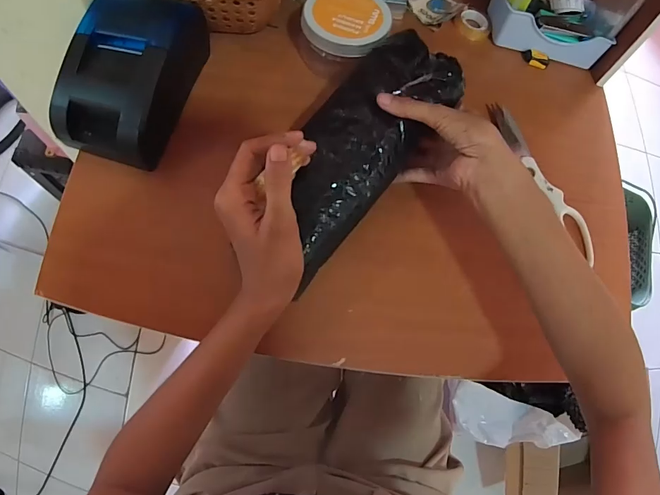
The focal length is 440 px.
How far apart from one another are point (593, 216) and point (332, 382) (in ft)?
1.275

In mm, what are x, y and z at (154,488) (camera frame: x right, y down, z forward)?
(-133, 196, 285)

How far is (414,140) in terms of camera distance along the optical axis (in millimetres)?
373

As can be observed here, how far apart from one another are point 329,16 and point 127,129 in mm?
216

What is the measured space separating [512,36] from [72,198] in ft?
1.665

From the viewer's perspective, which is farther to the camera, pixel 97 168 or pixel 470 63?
pixel 470 63

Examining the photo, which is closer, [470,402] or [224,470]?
[224,470]

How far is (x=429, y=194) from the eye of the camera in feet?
1.313

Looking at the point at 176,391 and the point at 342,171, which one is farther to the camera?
the point at 342,171

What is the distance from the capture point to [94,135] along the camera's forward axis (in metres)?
0.347

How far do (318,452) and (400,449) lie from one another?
0.101 metres

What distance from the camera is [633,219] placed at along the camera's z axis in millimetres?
681

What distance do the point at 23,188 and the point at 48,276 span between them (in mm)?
951

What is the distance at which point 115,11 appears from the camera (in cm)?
32.1

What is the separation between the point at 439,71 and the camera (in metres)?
0.348

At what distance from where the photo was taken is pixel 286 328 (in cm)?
35.5

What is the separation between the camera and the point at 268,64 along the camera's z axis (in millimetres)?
425

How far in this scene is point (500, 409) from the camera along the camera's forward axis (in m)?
0.706

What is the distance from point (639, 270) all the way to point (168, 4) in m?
0.841

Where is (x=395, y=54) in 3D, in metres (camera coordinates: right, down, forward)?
(0.059, -0.166, 0.348)

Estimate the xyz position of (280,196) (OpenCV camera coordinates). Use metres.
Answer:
(-0.031, -0.032, 0.272)

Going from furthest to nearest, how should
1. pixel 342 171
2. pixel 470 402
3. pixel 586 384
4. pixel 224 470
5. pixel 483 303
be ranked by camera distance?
pixel 470 402 > pixel 224 470 > pixel 483 303 > pixel 342 171 > pixel 586 384

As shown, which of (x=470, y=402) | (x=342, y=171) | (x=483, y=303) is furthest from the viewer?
(x=470, y=402)
